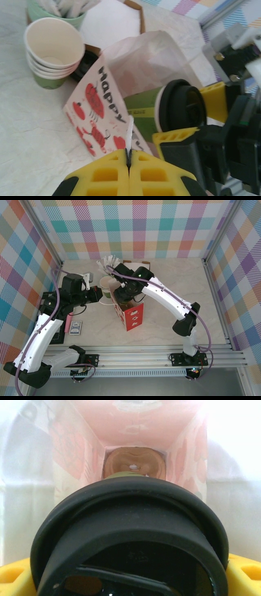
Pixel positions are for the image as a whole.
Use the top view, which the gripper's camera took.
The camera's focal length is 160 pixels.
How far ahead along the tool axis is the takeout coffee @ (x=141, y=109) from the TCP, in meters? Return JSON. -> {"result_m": 0.104}
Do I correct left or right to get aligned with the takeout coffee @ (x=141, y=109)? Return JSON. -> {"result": "right"}
